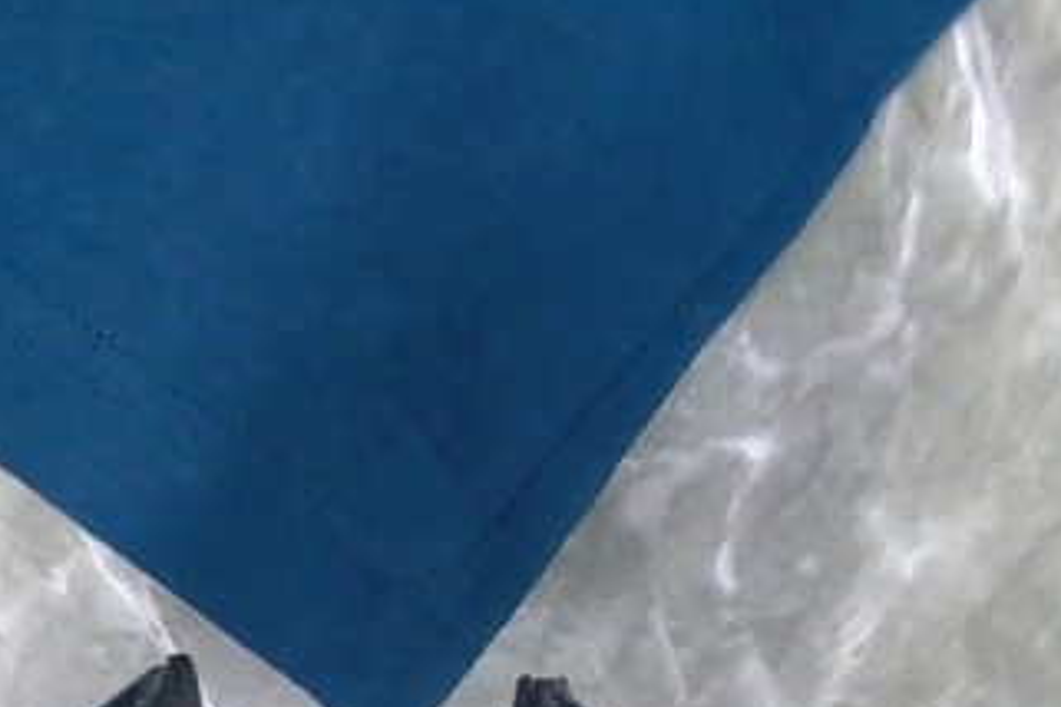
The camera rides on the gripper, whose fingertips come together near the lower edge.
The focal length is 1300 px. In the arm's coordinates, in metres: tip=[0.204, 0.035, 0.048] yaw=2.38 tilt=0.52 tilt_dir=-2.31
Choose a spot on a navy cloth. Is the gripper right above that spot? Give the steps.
Navy cloth: pixel (289, 143)
Going straight down, the gripper lands at: (371, 566)
Error right in the image ≈ -0.010 m
Error up in the image ≈ 0.060 m
Image right, in the arm's axes = (cos(yaw), sin(yaw)) = (cos(2.38), sin(2.38)) = (-0.724, 0.690)
Image up, in the arm's axes = (-sin(yaw), cos(yaw)) = (-0.690, -0.724)
Move = error right · image right + error up · image up = -0.010 · (-0.724, 0.690) + 0.060 · (-0.690, -0.724) = (-0.034, -0.050) m
New position = tip + move = (0.204, 0.035) + (-0.034, -0.050) = (0.170, -0.015) m
Distance to move = √((-0.034)² + (-0.050)²) = 0.060 m
Lined up (within 0.02 m)? 0.060 ≥ 0.02, so no
